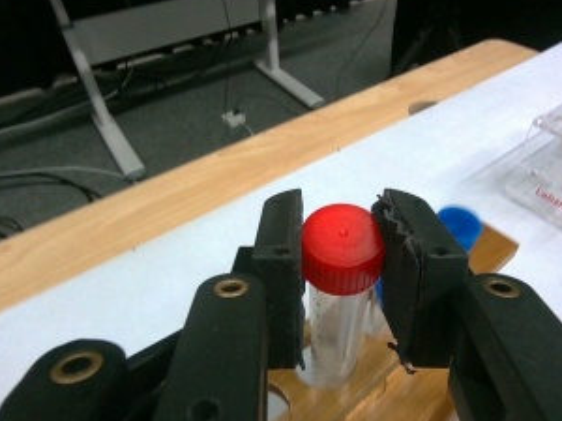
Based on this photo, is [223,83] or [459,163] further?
[223,83]

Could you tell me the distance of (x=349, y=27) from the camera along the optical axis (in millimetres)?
2224

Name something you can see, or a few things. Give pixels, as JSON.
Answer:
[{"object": "wooden rack", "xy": [375, 388]}, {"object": "clear tube", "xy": [341, 268]}]

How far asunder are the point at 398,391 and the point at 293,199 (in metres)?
0.155

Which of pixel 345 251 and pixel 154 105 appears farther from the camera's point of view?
pixel 154 105

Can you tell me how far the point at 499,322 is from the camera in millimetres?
59

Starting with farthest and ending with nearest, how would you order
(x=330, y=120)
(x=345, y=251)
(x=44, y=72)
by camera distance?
1. (x=44, y=72)
2. (x=330, y=120)
3. (x=345, y=251)

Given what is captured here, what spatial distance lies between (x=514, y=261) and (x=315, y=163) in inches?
7.11

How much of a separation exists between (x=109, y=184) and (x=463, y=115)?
121.3 centimetres

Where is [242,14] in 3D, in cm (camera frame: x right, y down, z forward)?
(-15.5, -80.6, 167.5)

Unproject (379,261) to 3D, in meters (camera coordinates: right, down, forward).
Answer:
(0.022, 0.011, 0.089)

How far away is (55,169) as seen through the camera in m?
1.441

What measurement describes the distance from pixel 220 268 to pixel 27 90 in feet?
6.394

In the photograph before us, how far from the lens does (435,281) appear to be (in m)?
0.071

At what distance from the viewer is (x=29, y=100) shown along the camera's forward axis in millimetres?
1795

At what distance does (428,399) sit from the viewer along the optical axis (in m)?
0.201

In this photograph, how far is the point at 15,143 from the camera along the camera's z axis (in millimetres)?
1571

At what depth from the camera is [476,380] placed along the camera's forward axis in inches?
2.62
